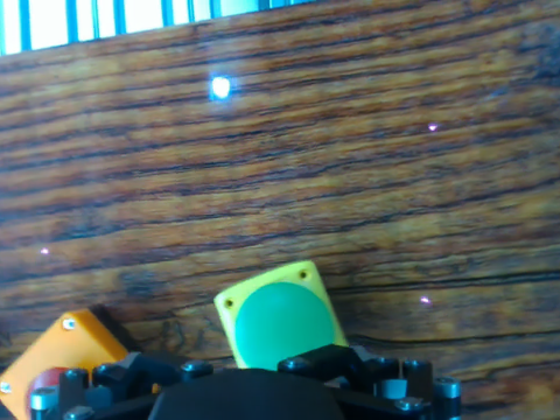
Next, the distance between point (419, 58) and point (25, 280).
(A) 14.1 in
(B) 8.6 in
(A) 14.1 in

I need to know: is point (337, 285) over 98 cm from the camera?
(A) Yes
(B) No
(B) No

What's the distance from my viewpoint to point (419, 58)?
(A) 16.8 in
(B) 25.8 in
(A) 16.8 in

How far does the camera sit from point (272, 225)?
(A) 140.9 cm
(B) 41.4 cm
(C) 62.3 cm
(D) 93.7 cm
(B) 41.4 cm

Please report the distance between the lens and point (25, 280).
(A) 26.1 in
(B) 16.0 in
(B) 16.0 in

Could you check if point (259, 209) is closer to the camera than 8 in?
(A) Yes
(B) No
(B) No

